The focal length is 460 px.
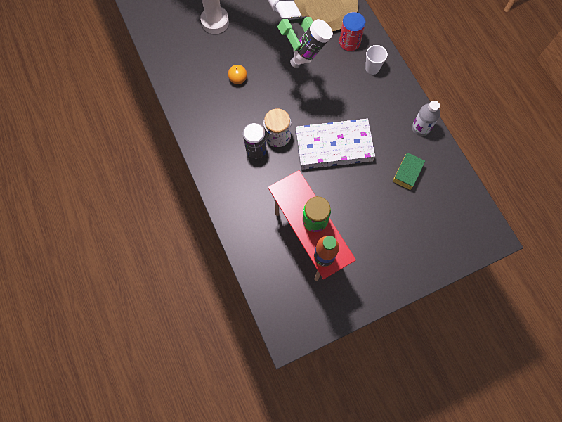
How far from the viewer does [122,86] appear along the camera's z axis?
7.994 ft

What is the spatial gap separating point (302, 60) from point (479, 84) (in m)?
1.525

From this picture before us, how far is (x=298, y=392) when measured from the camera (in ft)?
6.493

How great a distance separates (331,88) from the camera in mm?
1539

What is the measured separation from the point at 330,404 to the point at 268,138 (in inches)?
47.20

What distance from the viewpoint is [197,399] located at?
1.975m

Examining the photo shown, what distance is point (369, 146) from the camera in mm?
1432

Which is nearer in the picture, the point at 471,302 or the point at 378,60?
the point at 378,60

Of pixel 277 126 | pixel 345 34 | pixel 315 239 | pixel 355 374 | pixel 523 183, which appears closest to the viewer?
pixel 315 239

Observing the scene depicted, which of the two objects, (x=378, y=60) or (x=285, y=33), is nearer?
(x=285, y=33)

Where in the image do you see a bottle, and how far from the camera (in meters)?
[426,118], 1.387 meters

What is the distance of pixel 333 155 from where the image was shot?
4.674 ft

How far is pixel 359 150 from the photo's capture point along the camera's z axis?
56.22 inches

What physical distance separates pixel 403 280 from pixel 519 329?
1043mm

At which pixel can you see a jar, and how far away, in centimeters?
(277, 127), 137.7 centimeters

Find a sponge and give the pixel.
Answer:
[409, 171]

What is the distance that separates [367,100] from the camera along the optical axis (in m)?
1.523

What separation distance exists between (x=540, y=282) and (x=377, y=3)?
168.6 centimetres

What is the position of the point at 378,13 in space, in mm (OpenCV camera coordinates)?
(544, -1094, 2556)

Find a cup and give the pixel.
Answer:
[375,56]

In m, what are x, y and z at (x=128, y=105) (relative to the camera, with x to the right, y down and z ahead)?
(-0.794, -0.548, 2.402)
